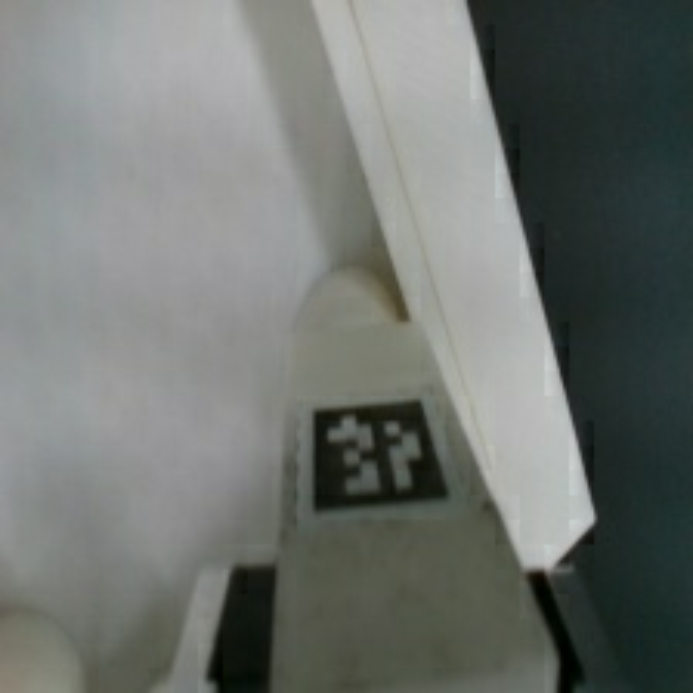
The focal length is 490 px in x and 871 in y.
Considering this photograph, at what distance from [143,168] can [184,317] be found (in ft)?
0.079

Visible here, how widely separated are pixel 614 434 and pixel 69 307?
0.162m

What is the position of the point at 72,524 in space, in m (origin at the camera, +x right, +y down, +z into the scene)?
(-0.082, 0.030, 0.144)

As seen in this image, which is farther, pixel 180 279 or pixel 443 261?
pixel 180 279

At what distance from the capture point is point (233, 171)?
0.129 meters

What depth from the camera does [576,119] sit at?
0.136 metres

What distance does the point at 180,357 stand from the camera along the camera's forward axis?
0.138m

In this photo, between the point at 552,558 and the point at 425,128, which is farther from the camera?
the point at 552,558

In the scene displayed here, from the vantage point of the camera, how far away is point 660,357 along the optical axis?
151 mm

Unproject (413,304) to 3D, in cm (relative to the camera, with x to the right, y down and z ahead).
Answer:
(1.4, -0.5, 11.2)

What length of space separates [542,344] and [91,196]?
0.116 metres

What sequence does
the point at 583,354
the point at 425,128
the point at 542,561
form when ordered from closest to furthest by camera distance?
the point at 425,128, the point at 542,561, the point at 583,354

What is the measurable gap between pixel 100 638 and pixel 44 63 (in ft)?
0.313

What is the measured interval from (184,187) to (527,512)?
10.1 centimetres

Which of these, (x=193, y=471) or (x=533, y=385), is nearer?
(x=533, y=385)

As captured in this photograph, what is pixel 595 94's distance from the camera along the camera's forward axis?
13.5 cm

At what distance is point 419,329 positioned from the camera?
0.365 feet

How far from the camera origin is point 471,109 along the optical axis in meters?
0.105

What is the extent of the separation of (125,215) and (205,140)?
0.024 m

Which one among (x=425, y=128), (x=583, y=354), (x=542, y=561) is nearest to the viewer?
(x=425, y=128)

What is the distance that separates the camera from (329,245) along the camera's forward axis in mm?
135

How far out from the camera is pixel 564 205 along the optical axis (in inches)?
5.52

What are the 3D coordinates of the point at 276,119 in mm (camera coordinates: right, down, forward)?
(-20, -33, 128)
